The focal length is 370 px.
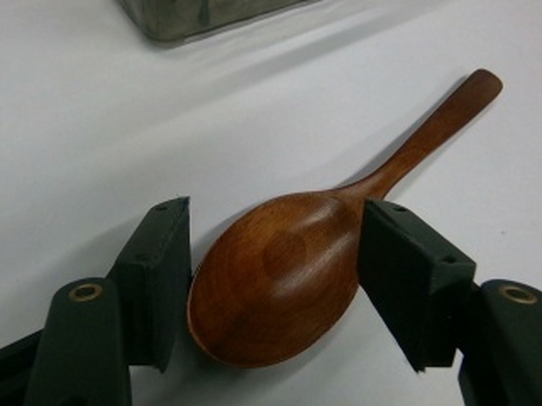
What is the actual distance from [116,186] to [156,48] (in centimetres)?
6.6

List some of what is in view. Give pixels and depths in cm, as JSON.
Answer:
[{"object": "wooden spoon", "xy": [283, 271], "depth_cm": 9.2}]

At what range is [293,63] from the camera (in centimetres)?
16.3

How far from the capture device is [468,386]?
66mm

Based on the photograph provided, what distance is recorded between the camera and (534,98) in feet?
0.633

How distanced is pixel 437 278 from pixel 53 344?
0.066 metres

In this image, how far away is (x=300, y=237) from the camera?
0.324 feet

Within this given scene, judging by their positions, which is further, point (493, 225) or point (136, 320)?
point (493, 225)

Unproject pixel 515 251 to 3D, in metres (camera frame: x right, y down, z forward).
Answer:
(0.094, 0.019, 0.149)

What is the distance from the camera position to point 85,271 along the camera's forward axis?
0.105m

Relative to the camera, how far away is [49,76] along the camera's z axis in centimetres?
13.0

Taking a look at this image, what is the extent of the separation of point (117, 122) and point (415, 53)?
14.7cm

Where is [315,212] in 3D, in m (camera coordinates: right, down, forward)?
(0.012, 0.003, 0.104)

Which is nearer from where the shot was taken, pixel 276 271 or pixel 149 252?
pixel 149 252

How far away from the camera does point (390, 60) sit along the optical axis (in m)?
0.180

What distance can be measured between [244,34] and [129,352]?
14.3 cm

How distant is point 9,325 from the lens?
3.73 inches

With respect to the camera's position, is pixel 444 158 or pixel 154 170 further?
pixel 444 158
